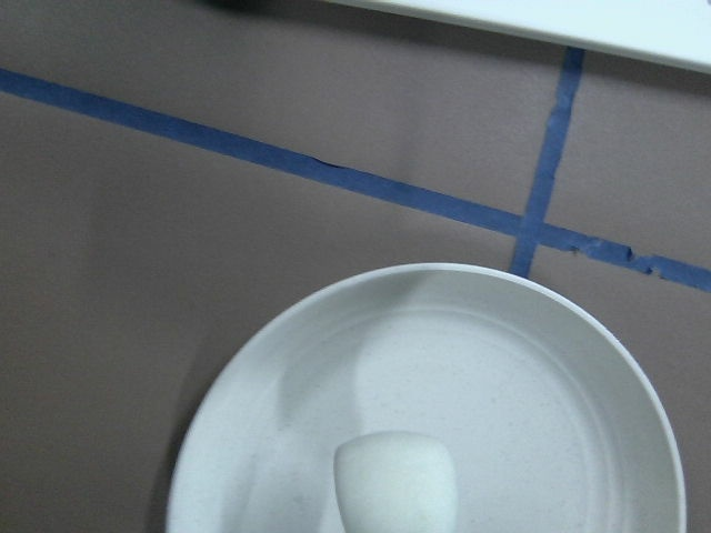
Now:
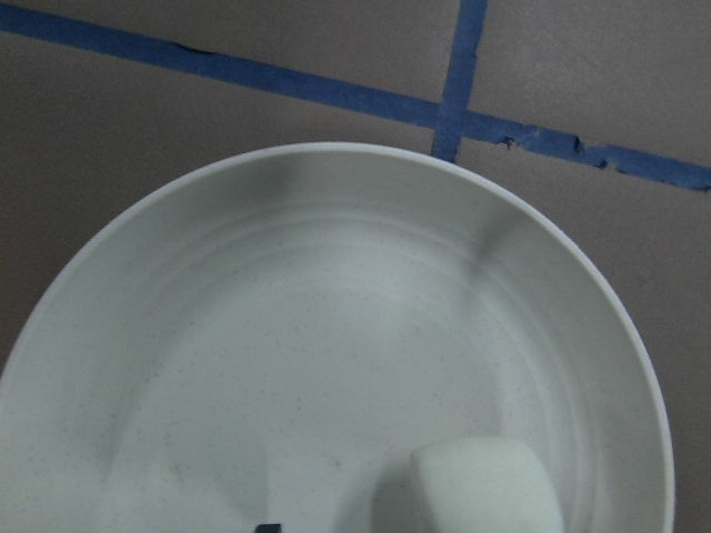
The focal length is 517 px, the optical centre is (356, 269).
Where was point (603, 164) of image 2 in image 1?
[649, 271]
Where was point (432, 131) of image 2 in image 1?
[514, 238]
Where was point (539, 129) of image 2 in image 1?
[600, 240]
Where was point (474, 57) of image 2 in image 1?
[552, 179]
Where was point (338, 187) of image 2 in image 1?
[443, 290]
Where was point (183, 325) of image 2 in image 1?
[314, 386]
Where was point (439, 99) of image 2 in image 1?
[522, 212]
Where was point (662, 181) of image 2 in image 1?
[695, 288]
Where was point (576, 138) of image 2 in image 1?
[629, 249]
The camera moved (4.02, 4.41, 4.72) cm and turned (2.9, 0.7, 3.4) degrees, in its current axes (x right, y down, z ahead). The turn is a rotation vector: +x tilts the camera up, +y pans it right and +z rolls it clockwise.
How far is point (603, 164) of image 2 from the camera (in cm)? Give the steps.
Same point in image 1: (649, 271)
Lens distortion: small
Without the rotation = (649, 271) rotated by (-2.9, -0.7, -3.4) degrees = (641, 280)
Parallax in y = 280 − 164 = 116 px
Pixels from centre = 280 − 269 = 11 px
Depth = (focal length × move down − pixels from centre × move ahead) ÷ parallax = (517 × 4.41 − 11 × 4.72) ÷ 116 = (2279.97 − 51.92) ÷ 116 = 2228.05 ÷ 116 = 19.2 cm
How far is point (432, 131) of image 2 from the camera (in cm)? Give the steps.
Same point in image 1: (514, 238)
Lens distortion: small
Without the rotation = (514, 238) rotated by (-2.9, -0.7, -3.4) degrees = (505, 255)
Parallax in y = 255 − 131 = 124 px
Pixels from centre = 255 − 269 = -14 px
Depth = (focal length × move down − pixels from centre × move ahead) ÷ parallax = (517 × 4.41 − (-14) × 4.72) ÷ 124 = (2279.97 − (-66.08)) ÷ 124 = 2346.05 ÷ 124 = 18.9 cm
